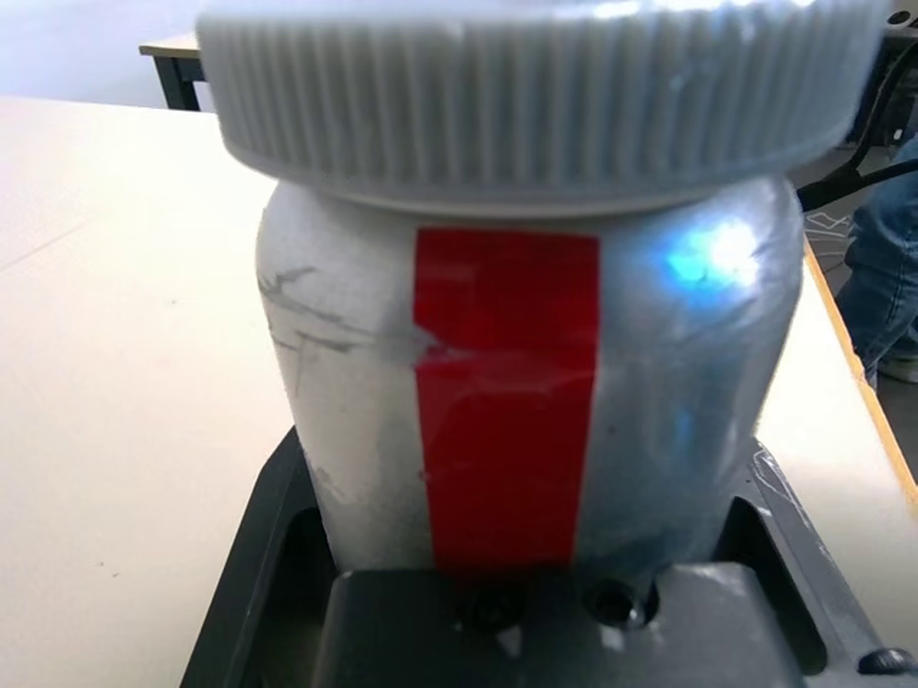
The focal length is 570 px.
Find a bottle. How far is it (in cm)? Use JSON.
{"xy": [531, 240], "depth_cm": 4.9}
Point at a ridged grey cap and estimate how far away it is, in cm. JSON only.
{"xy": [456, 106], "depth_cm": 4.4}
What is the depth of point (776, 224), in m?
0.055
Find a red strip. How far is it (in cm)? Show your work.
Pixel: (508, 300)
Endpoints: (419, 398), (590, 402)
Apparent size = √((590 - 419)² + (402 - 398)²) = 171 px
True size ≈ 1.6 cm
Depth = focal length · true size / apparent size = 570 · 1.6 / 171 = 5.3 cm
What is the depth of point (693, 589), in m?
0.060
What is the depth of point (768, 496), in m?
0.076
